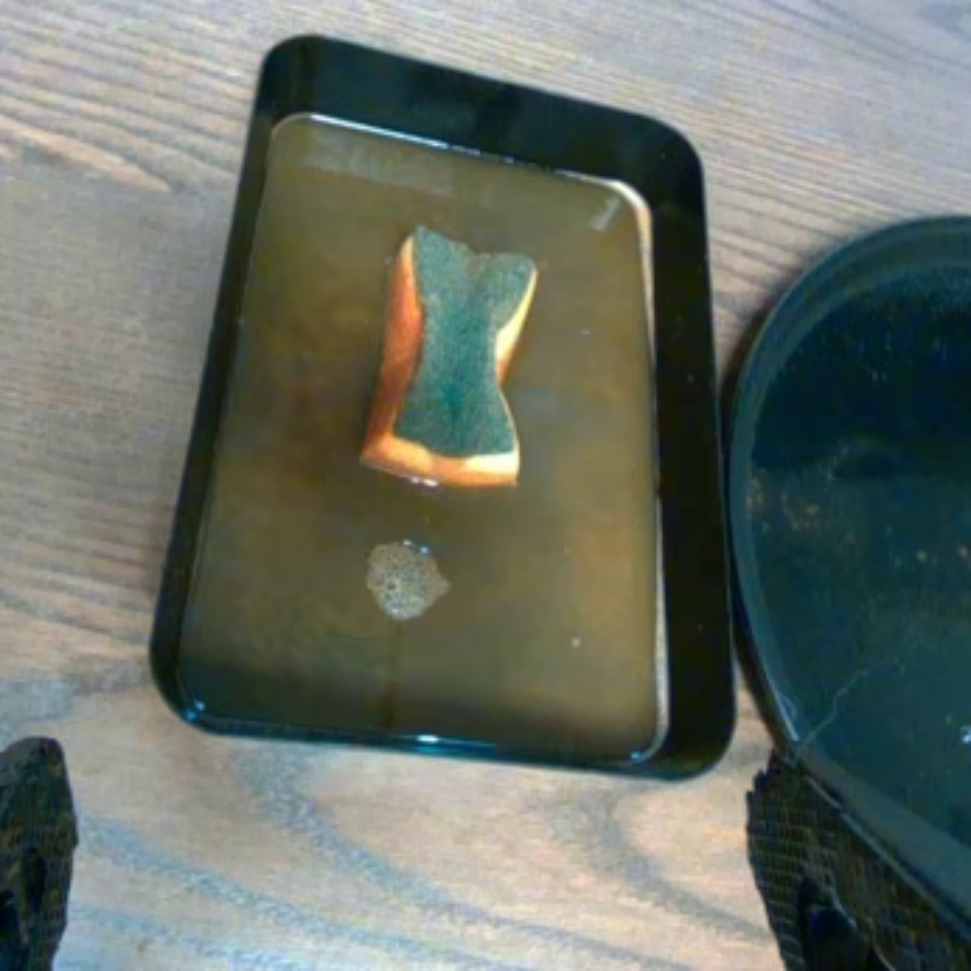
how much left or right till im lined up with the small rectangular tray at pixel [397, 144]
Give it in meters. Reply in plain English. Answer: With respect to the gripper tips, the lateral displacement of the small rectangular tray is 0.008 meters left.
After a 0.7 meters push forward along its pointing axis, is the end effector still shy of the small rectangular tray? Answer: No
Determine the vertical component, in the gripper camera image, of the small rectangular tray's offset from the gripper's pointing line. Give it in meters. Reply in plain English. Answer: Viewed through the wrist-mounted camera, the small rectangular tray is displaced vertically from the gripper's boresight by 0.025 meters up.
